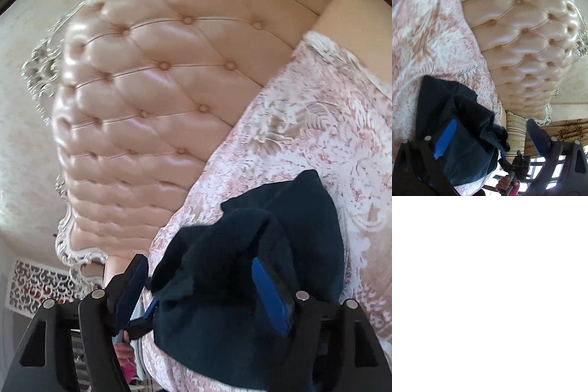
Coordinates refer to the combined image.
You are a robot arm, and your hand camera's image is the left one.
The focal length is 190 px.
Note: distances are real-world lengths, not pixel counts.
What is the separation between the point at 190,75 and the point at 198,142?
7.53 inches

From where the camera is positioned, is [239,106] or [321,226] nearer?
[321,226]

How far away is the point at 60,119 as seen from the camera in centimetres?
48.2

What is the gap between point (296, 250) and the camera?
12.8cm

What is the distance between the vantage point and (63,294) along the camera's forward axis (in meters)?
1.813

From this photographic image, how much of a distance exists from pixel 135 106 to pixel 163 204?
37.9cm

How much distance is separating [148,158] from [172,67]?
0.918 ft

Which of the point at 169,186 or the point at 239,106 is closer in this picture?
the point at 239,106

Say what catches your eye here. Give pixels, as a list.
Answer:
- lattice screen (38,289)

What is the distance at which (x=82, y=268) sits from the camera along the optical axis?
1461mm

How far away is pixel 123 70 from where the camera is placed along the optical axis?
1.134ft

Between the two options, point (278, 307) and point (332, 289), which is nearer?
point (278, 307)

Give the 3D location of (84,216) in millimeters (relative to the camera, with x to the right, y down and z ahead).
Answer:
(-572, 98, 821)

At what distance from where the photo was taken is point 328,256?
10.6 cm

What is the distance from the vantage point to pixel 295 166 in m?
0.193

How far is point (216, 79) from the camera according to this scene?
367 millimetres

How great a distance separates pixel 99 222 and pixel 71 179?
261mm

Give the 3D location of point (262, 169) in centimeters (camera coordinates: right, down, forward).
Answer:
(9.2, -3.8, 24.7)
